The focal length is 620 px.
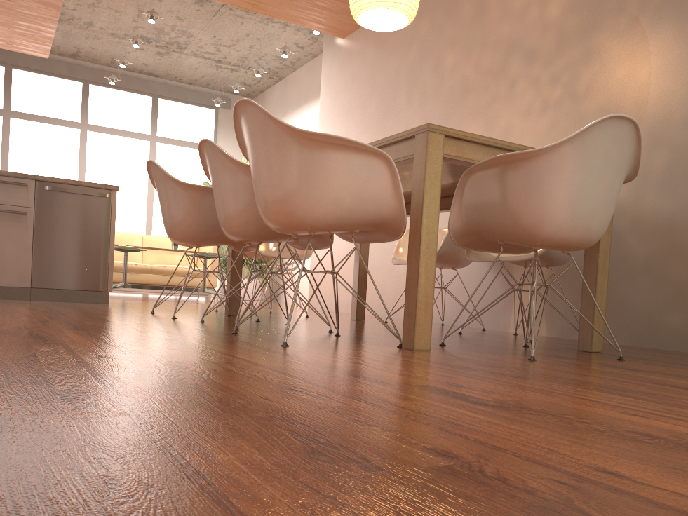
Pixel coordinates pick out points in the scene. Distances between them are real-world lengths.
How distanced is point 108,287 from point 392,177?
3156 millimetres

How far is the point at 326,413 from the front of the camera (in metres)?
0.95

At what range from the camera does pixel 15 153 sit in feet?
29.4

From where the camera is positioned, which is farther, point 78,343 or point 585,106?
point 585,106

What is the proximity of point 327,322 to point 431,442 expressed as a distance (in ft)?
7.15

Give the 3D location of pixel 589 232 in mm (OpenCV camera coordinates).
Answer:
(898, -92, 2292)

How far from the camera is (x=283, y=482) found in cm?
59

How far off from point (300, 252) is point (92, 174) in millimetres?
6116

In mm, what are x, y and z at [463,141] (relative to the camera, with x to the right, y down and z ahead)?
(441, -426, 2345)

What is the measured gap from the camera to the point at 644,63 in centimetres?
350

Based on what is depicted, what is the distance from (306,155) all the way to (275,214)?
0.85 feet

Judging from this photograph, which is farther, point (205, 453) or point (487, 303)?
point (487, 303)

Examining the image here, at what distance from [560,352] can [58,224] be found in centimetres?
361

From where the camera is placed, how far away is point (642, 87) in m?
3.49

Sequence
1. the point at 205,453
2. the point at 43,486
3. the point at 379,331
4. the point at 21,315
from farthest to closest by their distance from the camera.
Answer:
the point at 379,331 → the point at 21,315 → the point at 205,453 → the point at 43,486

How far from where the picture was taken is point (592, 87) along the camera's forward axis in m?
3.77

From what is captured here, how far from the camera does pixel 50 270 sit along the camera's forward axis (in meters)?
4.48

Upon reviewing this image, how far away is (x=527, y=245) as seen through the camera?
2373mm

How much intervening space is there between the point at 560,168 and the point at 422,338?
30.1 inches

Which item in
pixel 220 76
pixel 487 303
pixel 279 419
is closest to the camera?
pixel 279 419

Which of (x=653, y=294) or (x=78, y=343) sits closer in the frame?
(x=78, y=343)

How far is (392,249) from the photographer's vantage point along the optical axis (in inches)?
215

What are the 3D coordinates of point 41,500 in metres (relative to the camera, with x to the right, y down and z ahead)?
(-0.26, 0.20, 0.50)
